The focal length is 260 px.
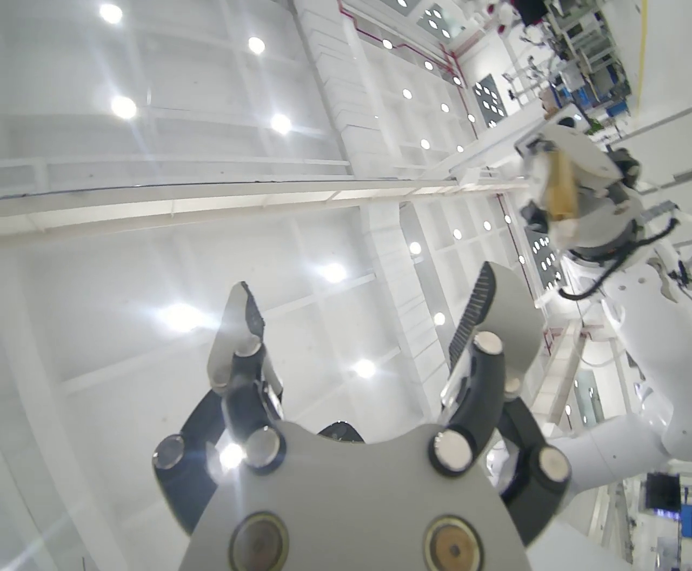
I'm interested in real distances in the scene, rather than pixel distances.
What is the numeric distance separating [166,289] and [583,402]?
300.25 inches

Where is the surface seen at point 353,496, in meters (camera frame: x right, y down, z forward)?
(0.001, 0.055, 0.060)

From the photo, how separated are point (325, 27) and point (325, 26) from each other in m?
0.05

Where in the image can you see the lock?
[559, 186]

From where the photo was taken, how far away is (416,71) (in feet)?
19.29

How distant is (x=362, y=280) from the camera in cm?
342.2

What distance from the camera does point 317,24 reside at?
11.688ft

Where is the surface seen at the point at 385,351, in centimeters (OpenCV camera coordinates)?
(49.4, 109.7, 343.8)

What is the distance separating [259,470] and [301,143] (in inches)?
149.30

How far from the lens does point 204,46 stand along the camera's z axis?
9.231 feet

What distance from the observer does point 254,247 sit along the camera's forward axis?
2.76m

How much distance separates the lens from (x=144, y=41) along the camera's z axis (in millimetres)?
2391

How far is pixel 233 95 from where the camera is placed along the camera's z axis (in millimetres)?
2929

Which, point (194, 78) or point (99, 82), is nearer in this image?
point (99, 82)

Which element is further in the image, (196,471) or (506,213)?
(506,213)

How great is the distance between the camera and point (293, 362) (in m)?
2.66

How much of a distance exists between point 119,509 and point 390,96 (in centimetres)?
669.8

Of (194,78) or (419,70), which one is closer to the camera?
(194,78)
